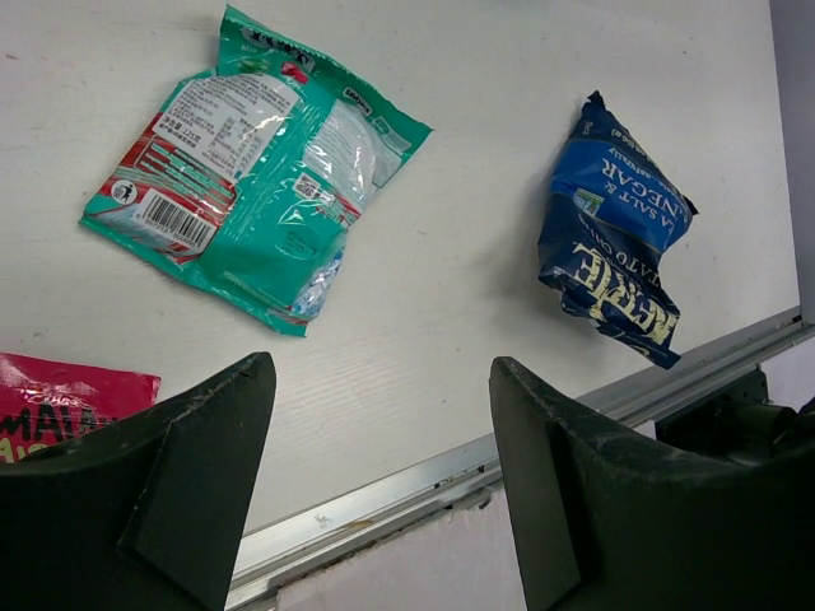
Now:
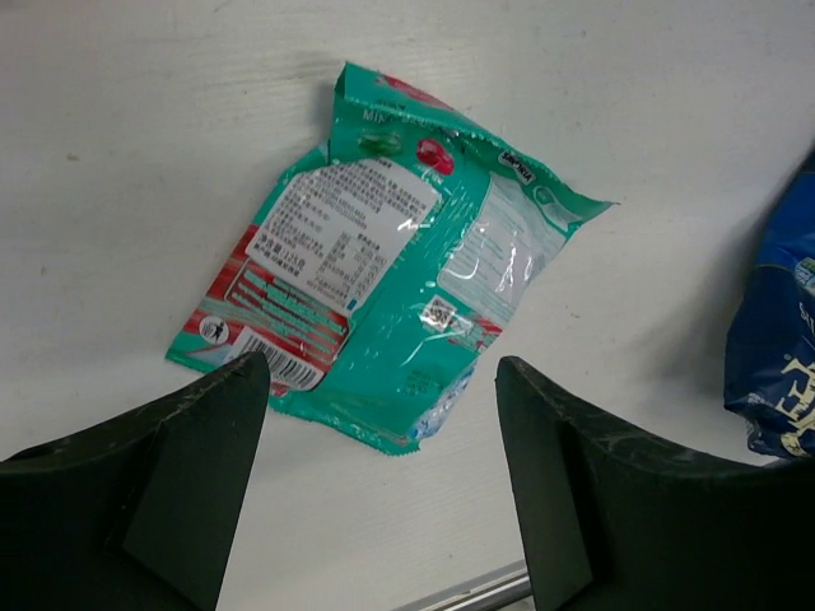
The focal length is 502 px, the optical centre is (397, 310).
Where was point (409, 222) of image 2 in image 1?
[278, 114]
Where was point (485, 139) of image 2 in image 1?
[332, 62]
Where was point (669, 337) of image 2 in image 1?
[501, 260]
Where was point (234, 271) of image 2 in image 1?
[143, 145]
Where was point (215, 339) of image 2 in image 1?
[125, 199]
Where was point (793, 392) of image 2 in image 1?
[584, 266]
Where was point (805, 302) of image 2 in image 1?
[583, 215]
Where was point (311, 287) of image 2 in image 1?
[205, 157]
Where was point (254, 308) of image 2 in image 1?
[158, 173]
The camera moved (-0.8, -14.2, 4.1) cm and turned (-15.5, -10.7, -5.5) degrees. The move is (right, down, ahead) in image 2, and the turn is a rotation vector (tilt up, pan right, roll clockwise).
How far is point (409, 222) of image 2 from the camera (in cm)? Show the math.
Match in image 1: (278, 114)
Lens distortion: small
Without the rotation = (278, 114) rotated by (15.5, 10.7, 5.5) degrees = (392, -66)
Parallax in y = -66 - 222 = -288 px
Pixels from centre = -66 - 310 = -376 px
Depth = (focal length * move down - pixels from centre * move ahead) / parallax = (502 * (-14.2) - (-376) * 4.1) / (-288) = (-7128.4 - (-1541.6)) / (-288) = -5586.8 / (-288) = 19.4 cm
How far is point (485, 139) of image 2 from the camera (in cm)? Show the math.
Match in image 1: (332, 62)
Lens distortion: small
Without the rotation = (332, 62) rotated by (15.5, 10.7, 5.5) degrees = (459, -139)
Parallax in y = -139 - 139 = -278 px
Pixels from centre = -139 - 310 = -449 px
Depth = (focal length * move down - pixels from centre * move ahead) / parallax = (502 * (-14.2) - (-449) * 4.1) / (-278) = (-7128.4 - (-1840.9)) / (-278) = -5287.5 / (-278) = 19.0 cm
